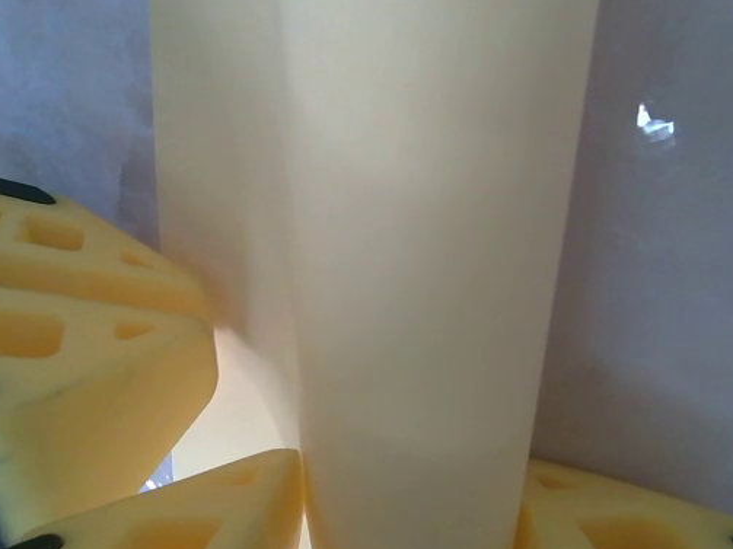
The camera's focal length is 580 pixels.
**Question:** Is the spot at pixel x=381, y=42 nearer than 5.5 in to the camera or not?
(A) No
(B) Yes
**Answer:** B

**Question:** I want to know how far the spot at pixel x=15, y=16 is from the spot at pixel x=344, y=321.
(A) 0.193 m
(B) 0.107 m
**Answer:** B

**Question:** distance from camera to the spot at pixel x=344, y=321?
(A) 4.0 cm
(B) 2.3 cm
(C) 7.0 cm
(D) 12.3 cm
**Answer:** C

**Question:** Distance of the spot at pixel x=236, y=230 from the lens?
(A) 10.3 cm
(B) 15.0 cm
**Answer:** A

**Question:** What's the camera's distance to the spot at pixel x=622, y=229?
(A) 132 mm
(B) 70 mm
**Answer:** B

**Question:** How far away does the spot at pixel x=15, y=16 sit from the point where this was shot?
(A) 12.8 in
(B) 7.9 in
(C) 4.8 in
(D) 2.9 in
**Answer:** C

